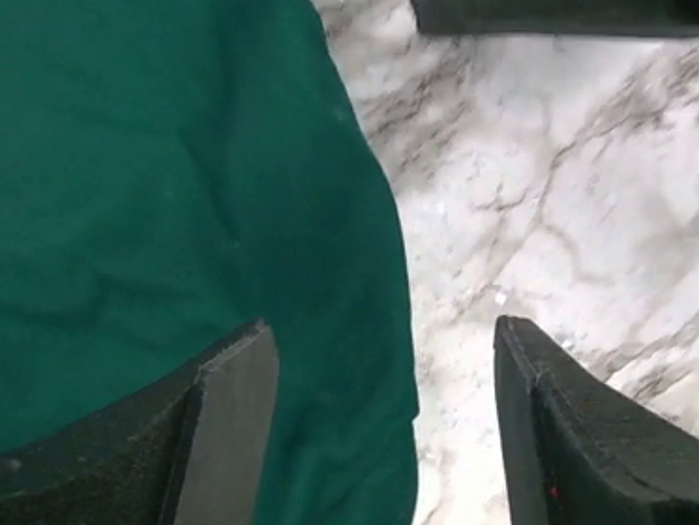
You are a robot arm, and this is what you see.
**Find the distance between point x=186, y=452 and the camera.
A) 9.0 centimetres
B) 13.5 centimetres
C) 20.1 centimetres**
A) 9.0 centimetres

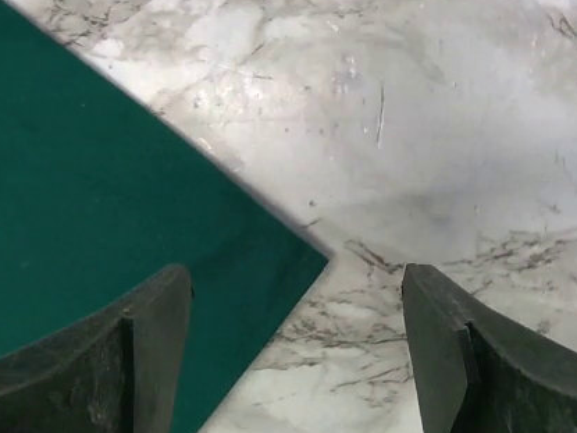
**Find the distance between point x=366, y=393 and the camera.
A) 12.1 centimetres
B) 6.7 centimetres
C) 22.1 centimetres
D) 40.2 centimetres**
C) 22.1 centimetres

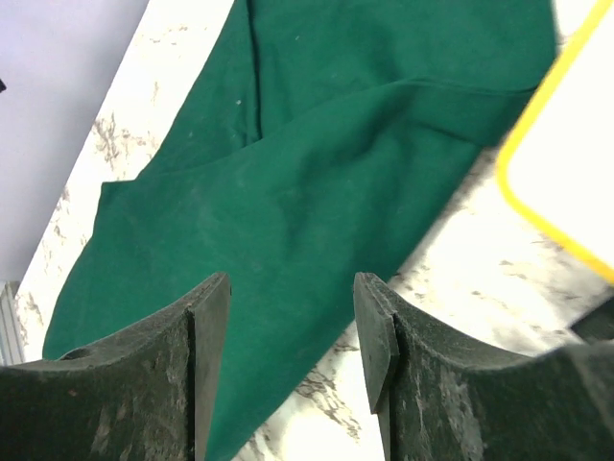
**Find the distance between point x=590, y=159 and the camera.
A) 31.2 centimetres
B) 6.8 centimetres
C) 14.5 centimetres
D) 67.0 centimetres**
C) 14.5 centimetres

